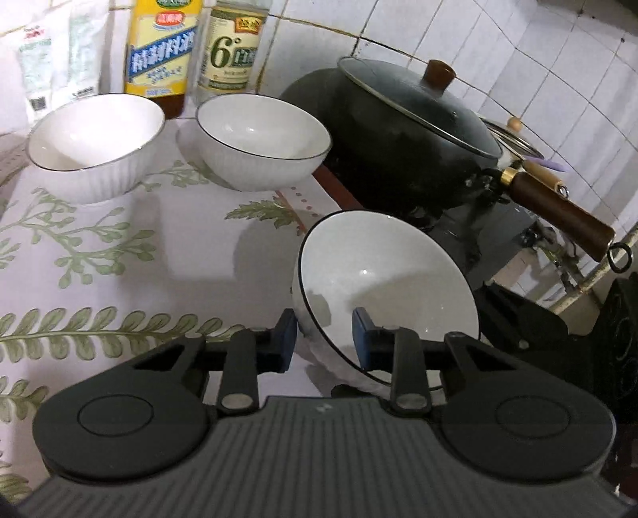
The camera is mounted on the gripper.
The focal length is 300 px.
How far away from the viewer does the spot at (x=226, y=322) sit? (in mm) It's 175 millimeters away.
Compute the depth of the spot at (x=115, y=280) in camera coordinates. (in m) 0.161 meters.
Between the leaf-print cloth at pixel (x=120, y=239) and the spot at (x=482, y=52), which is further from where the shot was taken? The spot at (x=482, y=52) is the more distant one.
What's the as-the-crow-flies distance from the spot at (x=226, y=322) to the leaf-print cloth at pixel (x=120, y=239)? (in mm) approx 101 millimeters
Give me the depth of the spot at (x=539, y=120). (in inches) 25.9 inches, roughly.
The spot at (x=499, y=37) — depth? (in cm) I'd estimate 54.9 centimeters.
